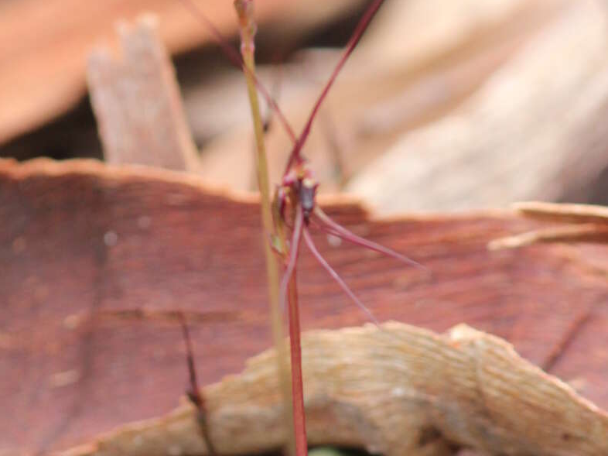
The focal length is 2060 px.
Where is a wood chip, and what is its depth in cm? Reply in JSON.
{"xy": [141, 101], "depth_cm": 36.2}
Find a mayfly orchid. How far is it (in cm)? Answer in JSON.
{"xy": [285, 248], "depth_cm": 24.8}
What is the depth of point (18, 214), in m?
0.341
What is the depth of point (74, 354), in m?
0.333
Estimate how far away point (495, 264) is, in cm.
31.3
